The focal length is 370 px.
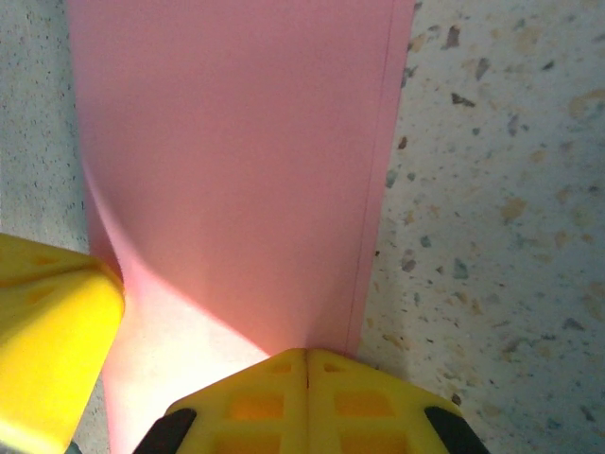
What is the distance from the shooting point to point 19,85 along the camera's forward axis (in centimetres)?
21.0

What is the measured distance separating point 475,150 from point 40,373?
0.10 m

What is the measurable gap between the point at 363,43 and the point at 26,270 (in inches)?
3.55

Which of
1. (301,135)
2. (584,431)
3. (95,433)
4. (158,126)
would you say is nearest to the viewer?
(584,431)

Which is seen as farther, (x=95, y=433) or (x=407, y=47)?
(x=95, y=433)

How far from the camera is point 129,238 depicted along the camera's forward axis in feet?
0.47

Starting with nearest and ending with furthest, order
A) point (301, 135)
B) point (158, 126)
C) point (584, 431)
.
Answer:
point (584, 431) < point (301, 135) < point (158, 126)

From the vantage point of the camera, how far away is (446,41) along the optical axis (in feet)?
0.20

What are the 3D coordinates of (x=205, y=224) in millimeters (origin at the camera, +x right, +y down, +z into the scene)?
(-28, -2, 107)

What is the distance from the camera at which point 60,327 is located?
8.0 centimetres

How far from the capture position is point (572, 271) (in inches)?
2.15

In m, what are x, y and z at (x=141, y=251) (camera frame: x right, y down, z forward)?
(-0.060, 0.008, 0.136)

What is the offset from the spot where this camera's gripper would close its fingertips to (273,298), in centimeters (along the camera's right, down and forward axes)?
(-0.9, -1.7, 0.2)

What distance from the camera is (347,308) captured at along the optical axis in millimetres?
83

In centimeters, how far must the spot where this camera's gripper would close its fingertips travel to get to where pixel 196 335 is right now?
4.4

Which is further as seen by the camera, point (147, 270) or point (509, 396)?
point (147, 270)

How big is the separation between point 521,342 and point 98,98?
0.520 feet

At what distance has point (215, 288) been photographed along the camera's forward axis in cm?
10.9

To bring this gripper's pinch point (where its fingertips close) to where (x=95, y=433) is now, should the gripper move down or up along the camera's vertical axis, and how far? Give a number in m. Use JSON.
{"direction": "down", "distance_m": 0.094}

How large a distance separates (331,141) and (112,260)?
11.9cm

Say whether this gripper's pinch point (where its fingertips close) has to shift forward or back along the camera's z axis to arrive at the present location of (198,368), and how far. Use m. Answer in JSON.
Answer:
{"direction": "forward", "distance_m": 0.029}

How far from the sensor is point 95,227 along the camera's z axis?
16.3 centimetres

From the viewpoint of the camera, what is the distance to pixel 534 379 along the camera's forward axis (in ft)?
0.20

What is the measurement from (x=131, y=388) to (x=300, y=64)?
15.0 cm

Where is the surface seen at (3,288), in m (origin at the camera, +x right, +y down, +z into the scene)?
(-0.067, 0.013, 0.082)

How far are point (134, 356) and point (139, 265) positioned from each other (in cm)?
4.1
